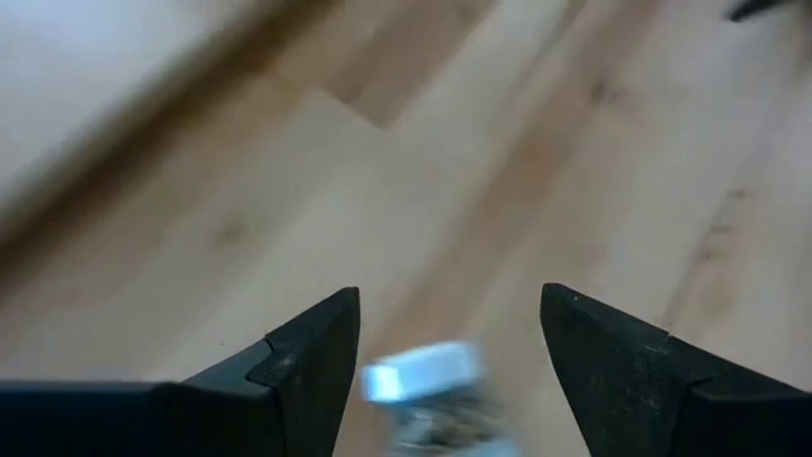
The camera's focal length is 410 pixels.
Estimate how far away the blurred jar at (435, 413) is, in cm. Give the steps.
Actual size ≈ 4.4 cm
Endpoints: (394, 430), (488, 392)
Size in pixels = √((488 − 394)² + (430 − 392)²) = 101 px
Depth = focal length × actual size / size in pixels = 410 × 4.4 / 101 = 17.9 cm
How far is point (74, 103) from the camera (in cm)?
14.9
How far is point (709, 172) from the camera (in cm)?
23.6
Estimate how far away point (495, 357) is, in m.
0.186
